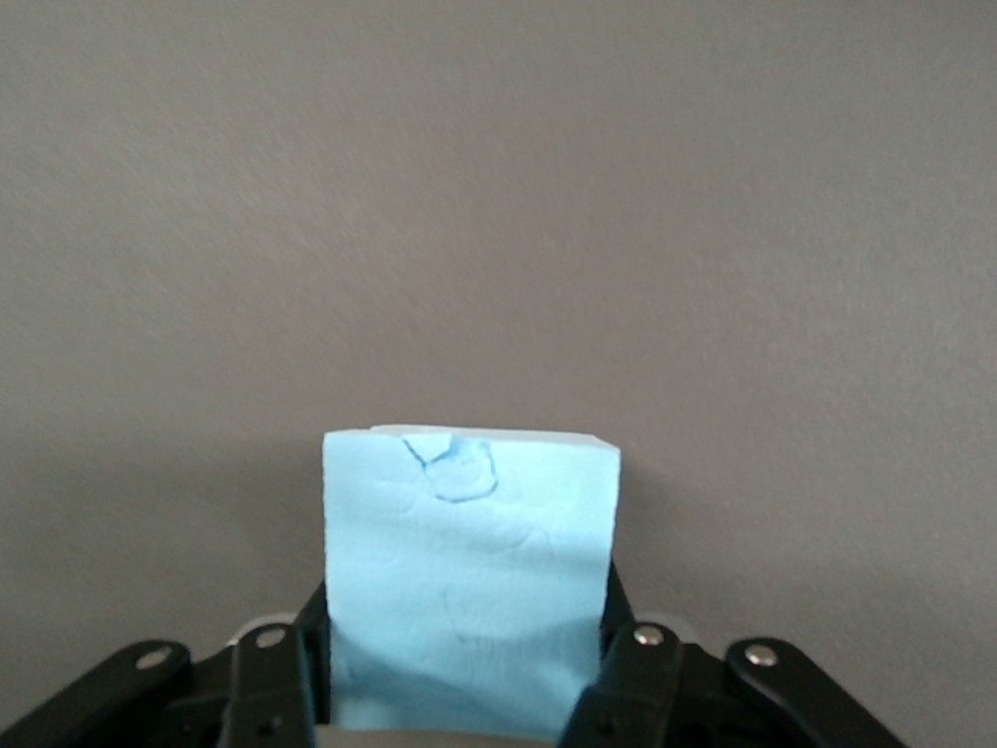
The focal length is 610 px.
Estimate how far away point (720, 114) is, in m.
0.185
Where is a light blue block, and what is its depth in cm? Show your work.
Location: (469, 536)
Edges: (326, 576), (604, 588)
Size in pixels = √((604 - 326)² + (588 - 576)²) = 278 px
Physical size ≈ 5.8 cm
Depth = focal length · physical size / size in pixels = 610 · 5.8 / 278 = 12.7 cm
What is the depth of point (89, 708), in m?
0.097
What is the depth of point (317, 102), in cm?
18.8
